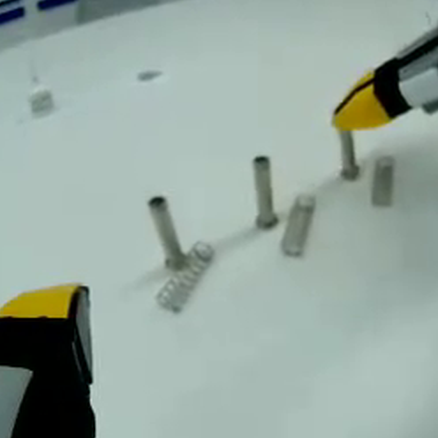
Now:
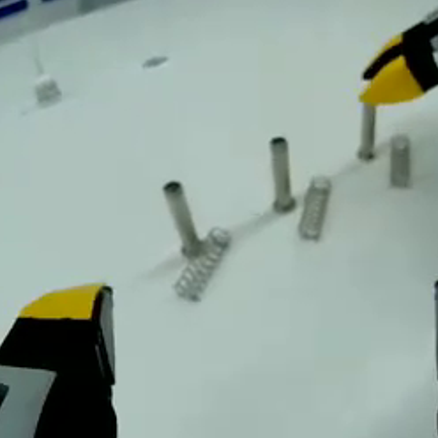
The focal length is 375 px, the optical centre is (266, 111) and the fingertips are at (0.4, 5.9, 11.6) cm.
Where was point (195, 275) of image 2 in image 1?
[178, 287]
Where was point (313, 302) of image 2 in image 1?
[293, 316]
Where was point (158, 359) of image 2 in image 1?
[140, 366]
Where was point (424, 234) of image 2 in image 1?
[406, 250]
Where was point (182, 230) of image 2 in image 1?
[166, 243]
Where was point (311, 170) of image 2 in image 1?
[295, 187]
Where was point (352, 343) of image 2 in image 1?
[333, 355]
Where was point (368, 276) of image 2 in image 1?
[348, 291]
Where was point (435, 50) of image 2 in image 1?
[401, 80]
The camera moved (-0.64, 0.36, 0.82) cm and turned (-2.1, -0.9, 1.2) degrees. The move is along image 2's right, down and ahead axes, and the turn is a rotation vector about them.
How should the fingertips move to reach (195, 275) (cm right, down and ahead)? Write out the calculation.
In image 1: (178, 287)
Lens distortion: too large to triangulate
Estimated depth ≈ 21.7 cm
Right of the camera ≈ -4.5 cm
Down from the camera ≈ 10.3 cm
Offset = (right, down, depth) - fingertips = (-4.5, 10.3, 21.7) - (0.4, 5.9, 11.6) = (-4.9, 4.4, 10.1) cm
Is that point where the fingertips would close? no
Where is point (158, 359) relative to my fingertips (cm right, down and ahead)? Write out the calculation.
In image 1: (140, 366)
Lens distortion: too large to triangulate
Estimated depth ≈ 16.8 cm
Right of the camera ≈ -6.0 cm
Down from the camera ≈ 13.7 cm
Offset = (right, down, depth) - fingertips = (-6.0, 13.7, 16.8) - (0.4, 5.9, 11.6) = (-6.4, 7.8, 5.2) cm
Is that point where the fingertips would close? no
